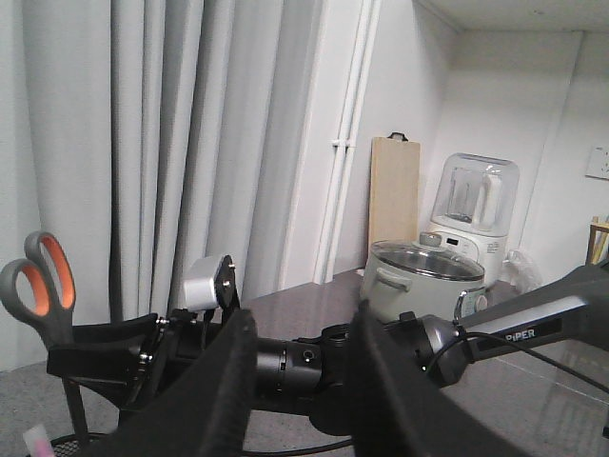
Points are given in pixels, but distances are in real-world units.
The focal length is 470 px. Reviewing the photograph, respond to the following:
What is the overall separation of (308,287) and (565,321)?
31.64 inches

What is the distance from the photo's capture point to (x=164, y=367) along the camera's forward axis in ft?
1.13

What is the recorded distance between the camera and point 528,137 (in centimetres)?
139.5

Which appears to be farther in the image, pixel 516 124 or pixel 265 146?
pixel 516 124

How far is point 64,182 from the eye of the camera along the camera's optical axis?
0.65m

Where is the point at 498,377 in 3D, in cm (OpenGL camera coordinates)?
(33.8, -29.4, -82.9)

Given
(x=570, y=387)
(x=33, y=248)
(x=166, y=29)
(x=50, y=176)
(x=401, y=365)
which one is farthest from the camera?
(x=570, y=387)

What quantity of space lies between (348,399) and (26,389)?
0.62 metres

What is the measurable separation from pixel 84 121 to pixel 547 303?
59.8 centimetres

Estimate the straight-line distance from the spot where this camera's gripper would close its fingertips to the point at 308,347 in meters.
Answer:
0.28

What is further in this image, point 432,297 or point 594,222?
point 594,222

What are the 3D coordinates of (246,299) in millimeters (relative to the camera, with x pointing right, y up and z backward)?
(-126, -194, -1012)

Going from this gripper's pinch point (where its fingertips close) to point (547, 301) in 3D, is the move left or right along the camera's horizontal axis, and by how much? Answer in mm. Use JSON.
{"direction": "right", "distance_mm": 189}

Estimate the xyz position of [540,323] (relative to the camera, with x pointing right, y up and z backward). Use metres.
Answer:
(0.179, -0.087, -0.361)

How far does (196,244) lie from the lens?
0.85 m

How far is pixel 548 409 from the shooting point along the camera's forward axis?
753 millimetres

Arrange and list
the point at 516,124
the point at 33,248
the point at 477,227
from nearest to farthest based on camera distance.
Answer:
1. the point at 33,248
2. the point at 477,227
3. the point at 516,124

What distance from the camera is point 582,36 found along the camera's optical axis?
1.30 meters

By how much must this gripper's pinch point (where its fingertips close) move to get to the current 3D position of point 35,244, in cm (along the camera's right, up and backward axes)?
(-18.6, 0.9, -21.2)

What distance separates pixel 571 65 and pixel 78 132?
1286 millimetres

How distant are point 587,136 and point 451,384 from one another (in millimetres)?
1211

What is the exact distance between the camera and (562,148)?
4.419 feet

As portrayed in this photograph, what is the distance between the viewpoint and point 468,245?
1.25 m

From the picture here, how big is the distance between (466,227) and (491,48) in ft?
1.89

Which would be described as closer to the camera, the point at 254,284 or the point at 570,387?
the point at 570,387

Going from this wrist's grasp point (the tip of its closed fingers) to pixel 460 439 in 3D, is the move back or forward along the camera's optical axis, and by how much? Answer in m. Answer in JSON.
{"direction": "back", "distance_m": 0.050}

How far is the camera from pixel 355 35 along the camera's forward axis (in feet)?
3.53
